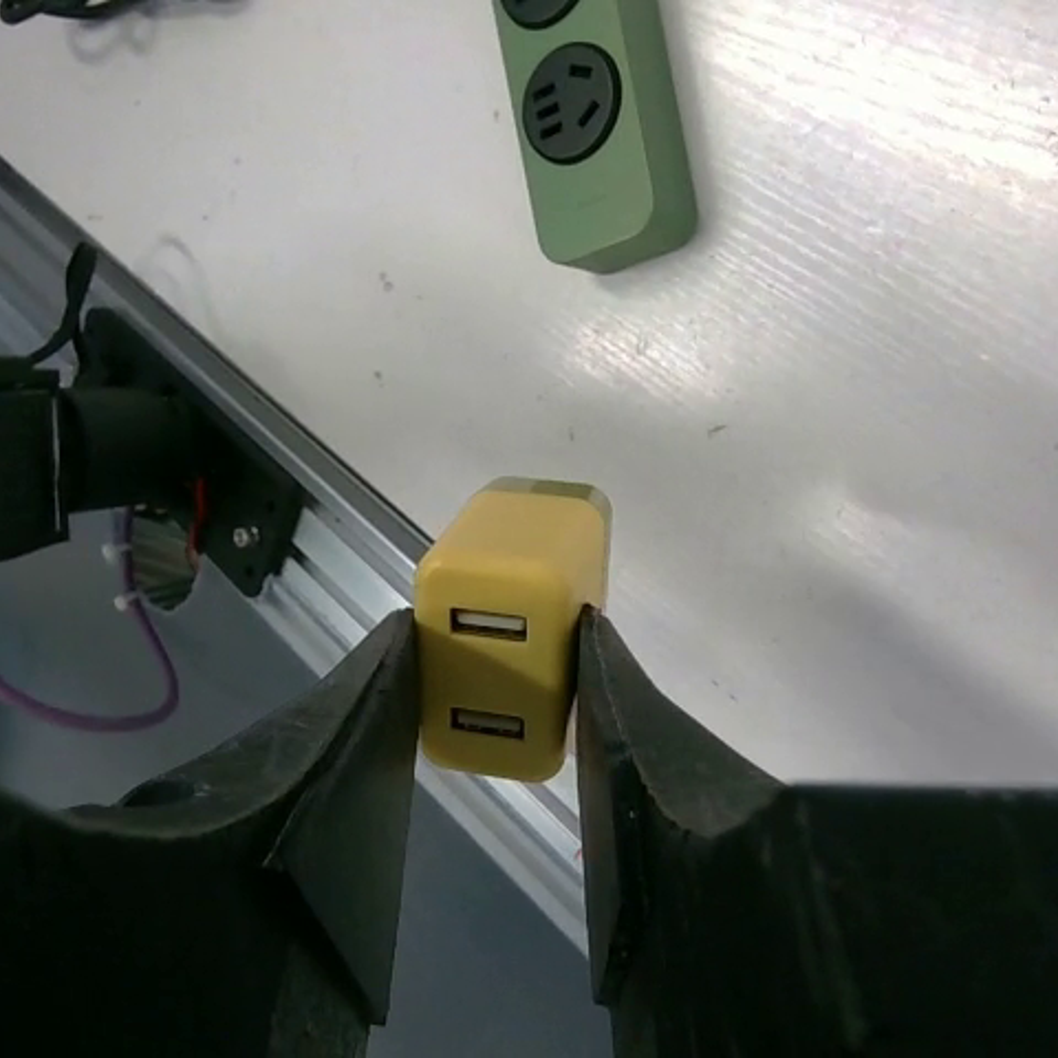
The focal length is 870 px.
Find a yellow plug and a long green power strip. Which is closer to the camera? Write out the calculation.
Yellow plug: at (503, 583), depth ≈ 13.2 cm
Long green power strip: at (587, 60), depth ≈ 26.8 cm
Comparison: 13.2 < 26.8
Closer to the camera: yellow plug
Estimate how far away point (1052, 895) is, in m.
0.031
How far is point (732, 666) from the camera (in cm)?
30.2
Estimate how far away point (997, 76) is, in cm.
23.1
